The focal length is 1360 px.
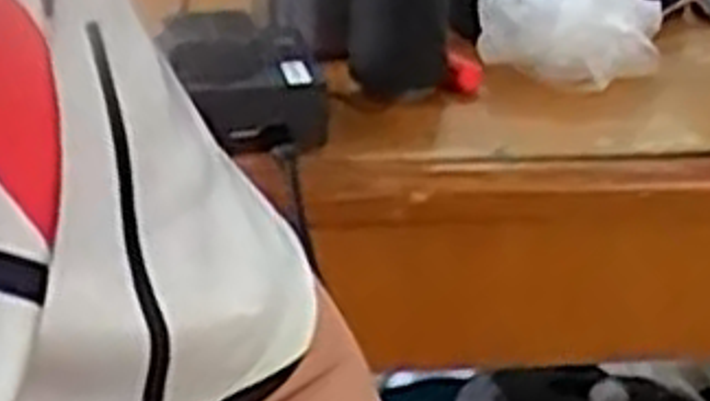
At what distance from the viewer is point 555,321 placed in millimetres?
659

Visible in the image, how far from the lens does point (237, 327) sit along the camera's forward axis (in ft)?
1.082

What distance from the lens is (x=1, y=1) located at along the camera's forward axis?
0.236 metres

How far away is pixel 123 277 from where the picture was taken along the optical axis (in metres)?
0.307

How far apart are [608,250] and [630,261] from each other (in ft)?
0.038

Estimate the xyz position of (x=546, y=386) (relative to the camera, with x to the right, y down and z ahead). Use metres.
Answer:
(0.145, 0.141, 1.023)

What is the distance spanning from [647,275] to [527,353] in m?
0.075

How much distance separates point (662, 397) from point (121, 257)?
0.818 meters

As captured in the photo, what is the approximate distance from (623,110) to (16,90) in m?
0.454

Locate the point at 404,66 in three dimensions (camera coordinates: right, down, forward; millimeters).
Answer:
(24, -64, 652)

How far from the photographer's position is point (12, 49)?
23.6 centimetres

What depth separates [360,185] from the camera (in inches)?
24.09

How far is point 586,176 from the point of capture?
0.597 meters

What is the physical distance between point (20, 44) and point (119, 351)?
0.309 feet

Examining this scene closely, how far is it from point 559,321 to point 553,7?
15.9 centimetres

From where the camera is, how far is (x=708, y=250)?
62.9 centimetres

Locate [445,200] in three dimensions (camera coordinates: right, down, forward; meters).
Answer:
(0.041, 0.000, 0.617)

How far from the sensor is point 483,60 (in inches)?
27.65
